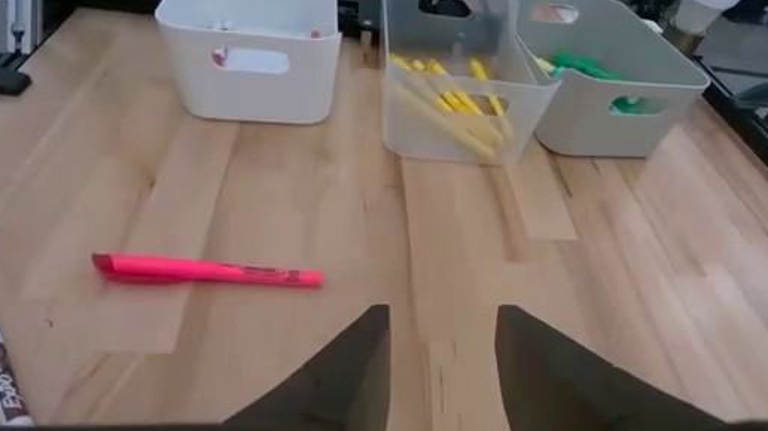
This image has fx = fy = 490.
Along the approach direction, how far must the gripper still advance to reach the slim white marker at [0, 379]? (Unit: mm) Roughly is fine. approx. 97 mm
Move the end effector until it points at the slim white marker at [0, 379] — how far in each direction, sideways and vertical? (Unit: mm) Roughly is fine. left 204 mm, then down 87 mm
